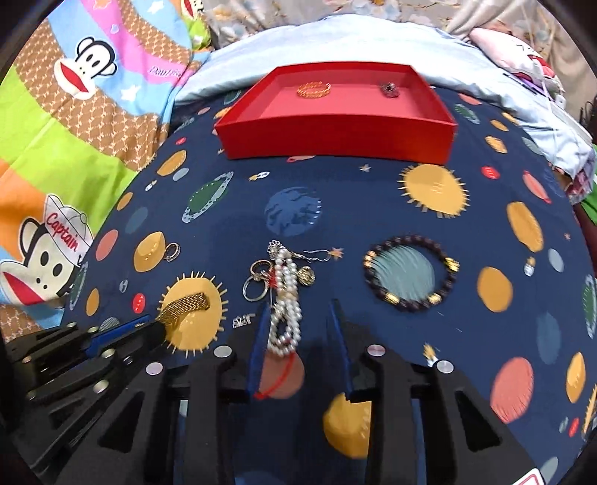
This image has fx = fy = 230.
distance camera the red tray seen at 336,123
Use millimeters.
185
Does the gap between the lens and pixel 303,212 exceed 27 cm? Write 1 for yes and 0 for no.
0
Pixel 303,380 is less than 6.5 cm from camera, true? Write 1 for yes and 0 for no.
0
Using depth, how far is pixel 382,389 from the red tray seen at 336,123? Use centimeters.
20.2
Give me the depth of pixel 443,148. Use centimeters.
17.4
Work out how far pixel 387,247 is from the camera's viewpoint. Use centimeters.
16.0
